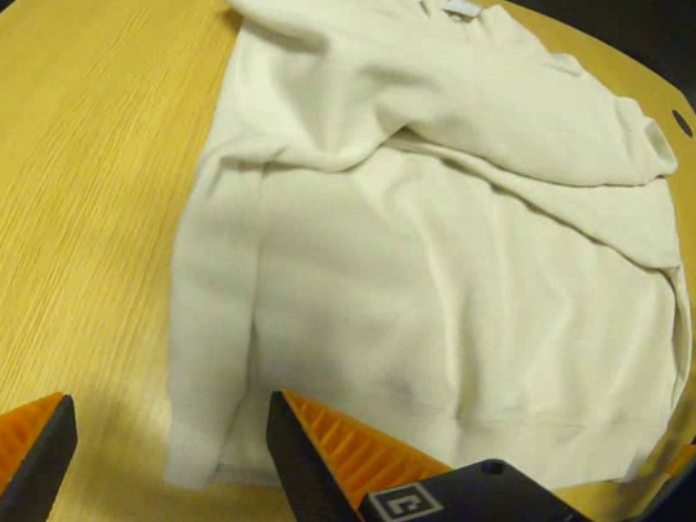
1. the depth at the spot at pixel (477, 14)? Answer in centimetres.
35.8
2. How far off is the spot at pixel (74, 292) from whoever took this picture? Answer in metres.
0.196
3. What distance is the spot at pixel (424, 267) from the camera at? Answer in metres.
0.228
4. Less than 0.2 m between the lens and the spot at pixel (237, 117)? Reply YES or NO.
NO.
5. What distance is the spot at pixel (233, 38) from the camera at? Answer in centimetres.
30.4
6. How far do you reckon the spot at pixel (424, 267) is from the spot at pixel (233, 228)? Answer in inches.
4.2
